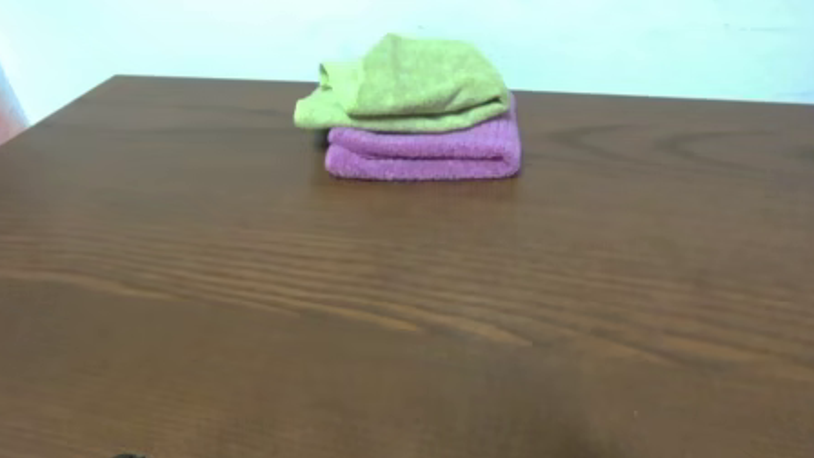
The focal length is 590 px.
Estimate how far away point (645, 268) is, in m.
0.375
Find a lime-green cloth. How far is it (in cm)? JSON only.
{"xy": [422, 86], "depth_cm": 47.1}
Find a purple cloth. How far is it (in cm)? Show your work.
Pixel: (475, 153)
Edge pixels: (326, 163), (519, 141)
Size in pixels = √((519 - 326)² + (163 - 141)²) = 194 px
True size ≈ 15.3 cm
Distance from the camera = focal length · true size / size in pixels = 590 · 15.3 / 194 = 46.5 cm
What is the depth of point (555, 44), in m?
0.599
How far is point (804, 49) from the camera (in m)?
0.547
